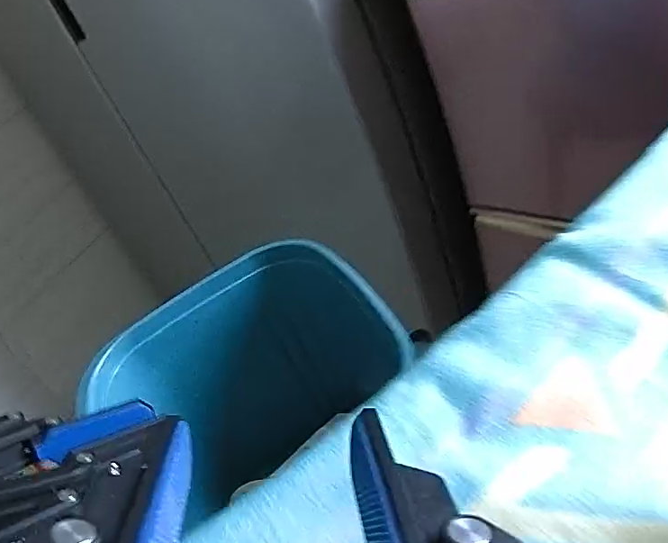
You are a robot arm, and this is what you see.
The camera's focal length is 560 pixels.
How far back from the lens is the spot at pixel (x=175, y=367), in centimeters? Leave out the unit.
40
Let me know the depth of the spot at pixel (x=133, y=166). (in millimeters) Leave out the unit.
1006
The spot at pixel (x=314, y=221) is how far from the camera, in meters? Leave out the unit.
0.79
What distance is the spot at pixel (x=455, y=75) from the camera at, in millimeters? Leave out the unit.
589
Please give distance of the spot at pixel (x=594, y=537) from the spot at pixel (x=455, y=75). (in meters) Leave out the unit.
0.55
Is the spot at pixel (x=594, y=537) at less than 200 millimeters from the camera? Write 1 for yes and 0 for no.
1
